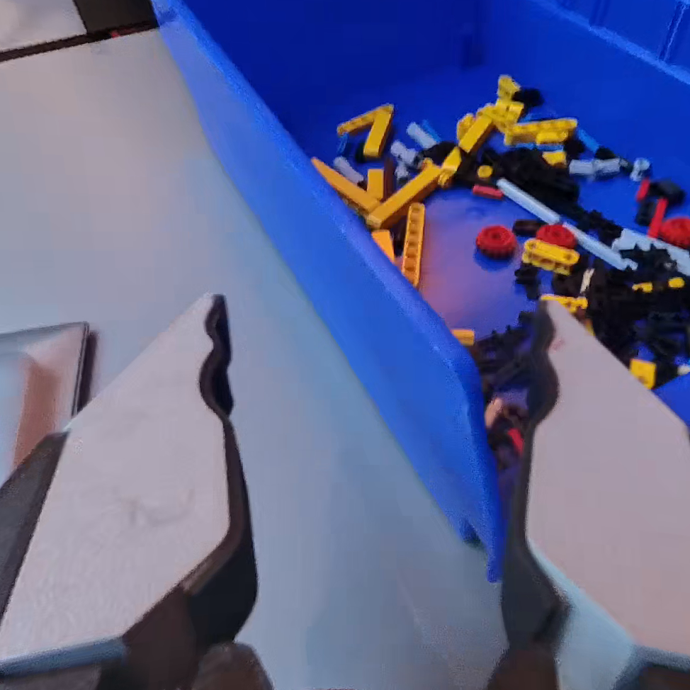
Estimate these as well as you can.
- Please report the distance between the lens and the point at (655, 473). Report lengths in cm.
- 7.9 centimeters, roughly.
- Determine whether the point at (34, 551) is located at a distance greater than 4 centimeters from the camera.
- Yep.
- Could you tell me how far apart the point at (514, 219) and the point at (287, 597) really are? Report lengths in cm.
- Around 19.3 centimeters.
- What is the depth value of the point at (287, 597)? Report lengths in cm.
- The camera is 17.1 centimeters from the point at (287, 597).
